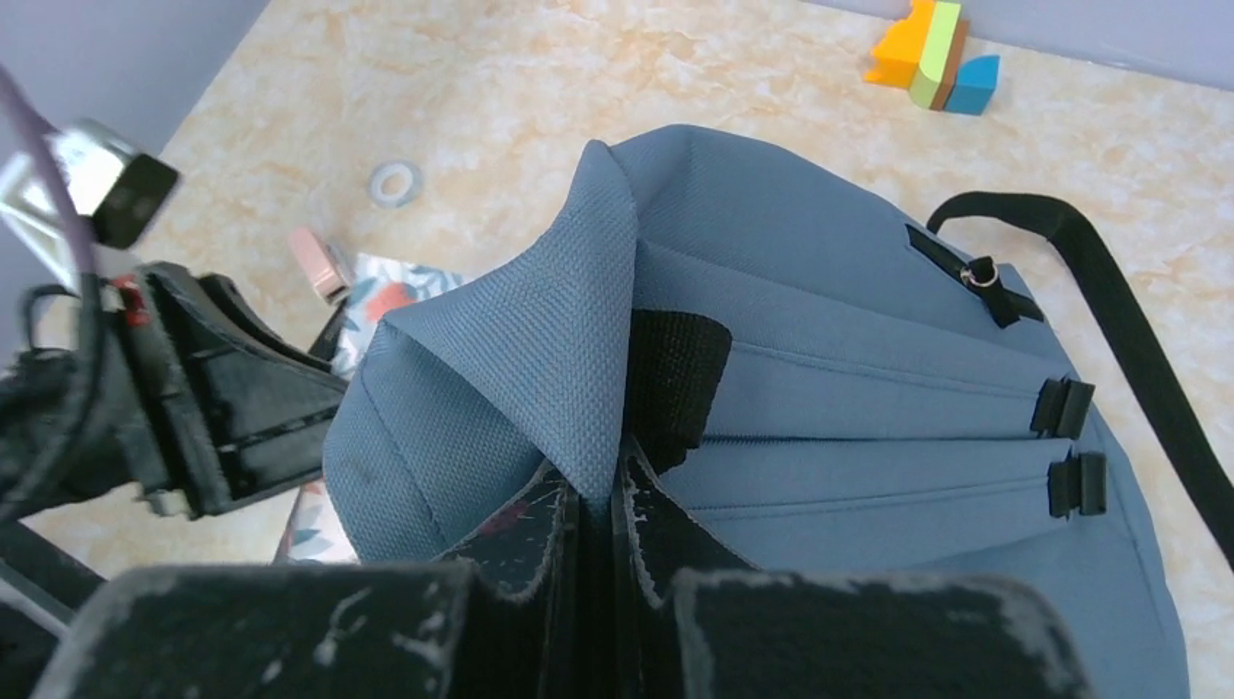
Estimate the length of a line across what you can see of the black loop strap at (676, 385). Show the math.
True size ≈ 3.5 cm
Edge pixels: (669, 467), (683, 314)
Size in pixels = sqrt((683 - 669)^2 + (467 - 314)^2) = 154 px
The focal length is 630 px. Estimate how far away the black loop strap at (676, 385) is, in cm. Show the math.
Depth = focal length * true size / size in pixels = 630 * 3.5 / 154 = 14.3 cm
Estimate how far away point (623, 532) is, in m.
0.088
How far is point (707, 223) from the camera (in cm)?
22.1
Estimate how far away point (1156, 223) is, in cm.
45.4
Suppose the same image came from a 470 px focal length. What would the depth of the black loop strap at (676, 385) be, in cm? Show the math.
Depth = focal length * true size / size in pixels = 470 * 3.5 / 154 = 10.7 cm
